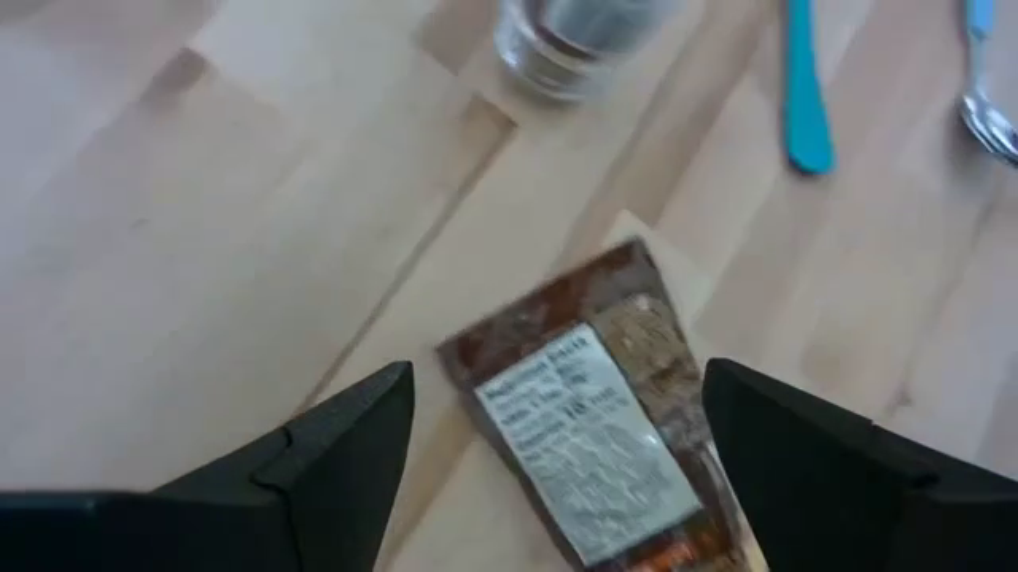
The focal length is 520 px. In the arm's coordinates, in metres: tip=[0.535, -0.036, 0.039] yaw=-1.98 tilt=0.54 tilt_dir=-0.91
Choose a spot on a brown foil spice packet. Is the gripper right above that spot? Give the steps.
Brown foil spice packet: at (575, 372)
Spot straight below the gripper: (503, 372)
Offset right in the picture ≈ 0.023 m
Offset up in the picture ≈ -0.001 m
Picture right, in the arm's axes = (cos(yaw), sin(yaw)) = (cos(-1.98), sin(-1.98)) = (-0.398, -0.917)
Picture up, in the arm's axes = (-sin(yaw), cos(yaw)) = (0.917, -0.398)
Move = offset right × picture right + offset up × picture up = 0.023 × (-0.398, -0.917) + (-0.001) × (0.917, -0.398) = (-0.010, -0.021) m
Target = tip + move = (0.535, -0.036) + (-0.010, -0.021) = (0.525, -0.057) m
Distance to move = √((-0.010)² + (-0.021)²) = 0.023 m
Lined up (within 0.02 m)? 0.023 ≥ 0.02, so no
